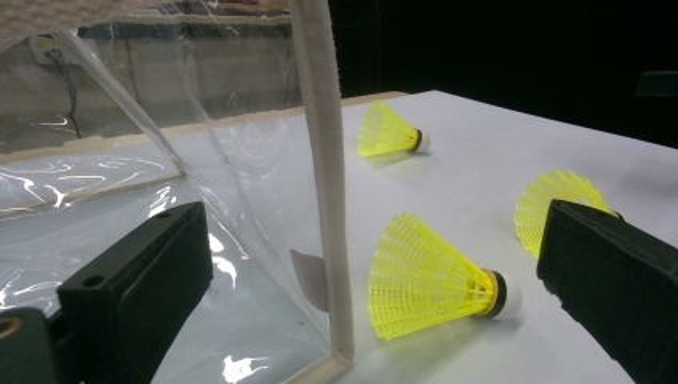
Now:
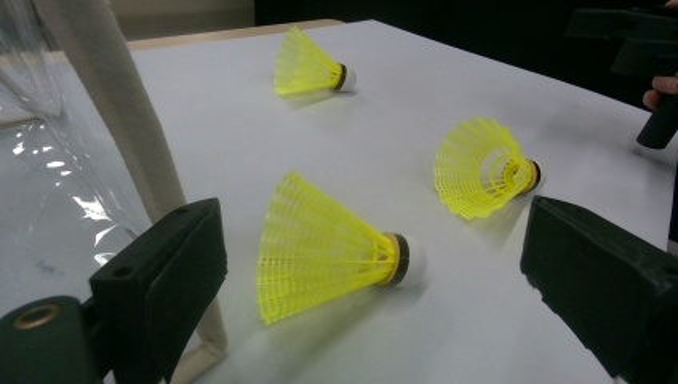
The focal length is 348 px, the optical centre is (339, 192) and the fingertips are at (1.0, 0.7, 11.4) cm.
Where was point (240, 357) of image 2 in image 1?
[363, 369]
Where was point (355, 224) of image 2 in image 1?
[458, 258]
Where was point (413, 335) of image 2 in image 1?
[515, 363]
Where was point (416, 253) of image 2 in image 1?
[513, 287]
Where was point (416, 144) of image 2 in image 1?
[493, 198]
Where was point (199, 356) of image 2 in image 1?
[331, 363]
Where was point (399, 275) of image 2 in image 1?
[497, 306]
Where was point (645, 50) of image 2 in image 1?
out of view
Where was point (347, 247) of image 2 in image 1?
[450, 279]
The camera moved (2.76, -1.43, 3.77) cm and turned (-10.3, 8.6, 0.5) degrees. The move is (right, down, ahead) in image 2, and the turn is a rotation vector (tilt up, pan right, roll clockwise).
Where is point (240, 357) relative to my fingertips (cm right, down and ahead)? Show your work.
Match in image 1: (363, 369)
Lens distortion: small
Corrected for the turn = (363, 369) rotated by (10.3, -8.6, -0.5) degrees = (312, 296)
Shift in x = 312 − 240 = 72 px
Pixels from centre = 312 − 339 = -27 px
Depth = (focal length × move right − pixels from centre × move ahead) / shift = (348 × 2.76 − (-27) × 3.77) / 72 = (960.48 − (-101.79)) / 72 = 1062.27 / 72 = 14.8 cm
Right of the camera = (x − centre x) × depth / focal length = (240 − 339) × 14.8 / 348 = -4.2 cm
Down from the camera = (y − centre y) × depth / focal length = (357 − 192) × 14.8 / 348 = 7.0 cm
Offset = (right, down, depth) − fingertips = (-4.2, 7.0, 14.8) − (1.0, 0.7, 11.4) = (-5.2, 6.3, 3.4) cm
Is that point where the fingertips would close? no
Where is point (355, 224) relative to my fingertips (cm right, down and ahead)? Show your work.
Match in image 1: (458, 258)
Lens distortion: small
Corrected for the turn = (458, 258) rotated by (10.3, -8.6, -0.5) degrees = (401, 193)
Shift in x = 401 − 355 = 46 px
Pixels from centre = 401 − 339 = 62 px
Depth = (focal length × move right − pixels from centre × move ahead) / shift = (348 × 2.76 − 62 × 3.77) / 46 = (960.48 − 233.74) / 46 = 726.74 / 46 = 15.8 cm
Right of the camera = (x − centre x) × depth / focal length = (355 − 339) × 15.8 / 348 = 0.7 cm
Down from the camera = (y − centre y) × depth / focal length = (224 − 192) × 15.8 / 348 = 1.5 cm
Offset = (right, down, depth) − fingertips = (0.7, 1.5, 15.8) − (1.0, 0.7, 11.4) = (-0.3, 0.8, 4.4) cm
Is that point where the fingertips would close? no
